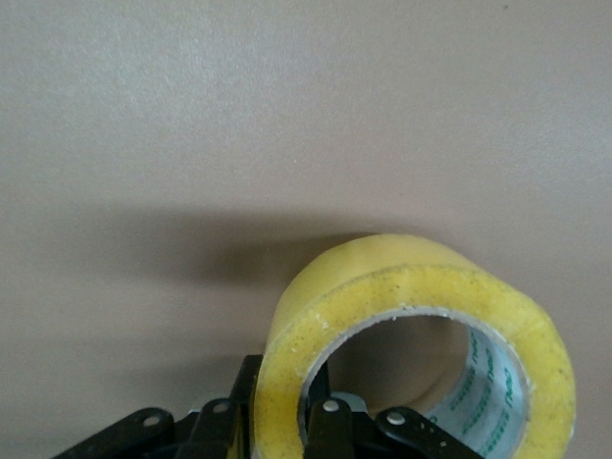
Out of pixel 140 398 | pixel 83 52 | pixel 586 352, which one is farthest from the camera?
pixel 586 352

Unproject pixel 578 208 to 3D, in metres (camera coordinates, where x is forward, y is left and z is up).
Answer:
(0.176, -0.128, 0.010)

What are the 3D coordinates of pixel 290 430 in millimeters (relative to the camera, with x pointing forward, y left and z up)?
(127, 5, -68)

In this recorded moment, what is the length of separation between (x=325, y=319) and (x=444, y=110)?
3.92 inches

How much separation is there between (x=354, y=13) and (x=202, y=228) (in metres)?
0.10

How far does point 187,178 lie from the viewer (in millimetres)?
150

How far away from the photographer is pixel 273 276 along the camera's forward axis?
162mm

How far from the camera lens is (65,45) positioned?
13.6 centimetres

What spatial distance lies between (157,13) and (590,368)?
10.18 inches

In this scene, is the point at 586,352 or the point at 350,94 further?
the point at 586,352

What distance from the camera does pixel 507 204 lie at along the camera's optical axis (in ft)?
0.56

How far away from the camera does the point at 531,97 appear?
0.16 m

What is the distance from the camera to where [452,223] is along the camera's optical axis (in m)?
0.17

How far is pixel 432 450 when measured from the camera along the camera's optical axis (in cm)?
9.4

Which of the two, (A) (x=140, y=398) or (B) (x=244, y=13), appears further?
(A) (x=140, y=398)

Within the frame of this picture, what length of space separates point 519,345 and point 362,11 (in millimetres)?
131

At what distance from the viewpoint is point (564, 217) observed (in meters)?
0.18
